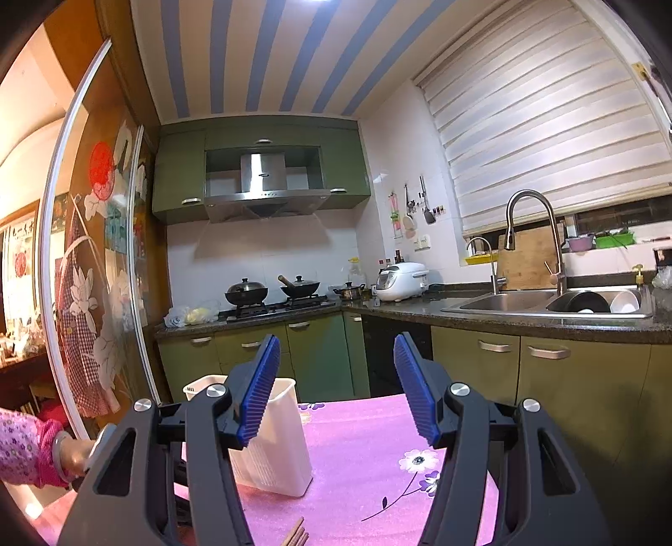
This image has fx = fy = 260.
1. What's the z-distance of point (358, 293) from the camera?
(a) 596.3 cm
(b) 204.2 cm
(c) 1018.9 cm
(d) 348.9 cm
(b) 204.2 cm
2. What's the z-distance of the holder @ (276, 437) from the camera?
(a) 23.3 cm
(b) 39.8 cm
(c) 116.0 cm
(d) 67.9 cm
(a) 23.3 cm
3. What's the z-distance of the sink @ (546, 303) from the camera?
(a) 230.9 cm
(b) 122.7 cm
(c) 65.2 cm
(c) 65.2 cm
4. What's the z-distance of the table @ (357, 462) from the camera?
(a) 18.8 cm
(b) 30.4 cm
(b) 30.4 cm
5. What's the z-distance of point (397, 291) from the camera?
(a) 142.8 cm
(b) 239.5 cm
(a) 142.8 cm
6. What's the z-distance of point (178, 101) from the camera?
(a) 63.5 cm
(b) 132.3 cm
(b) 132.3 cm
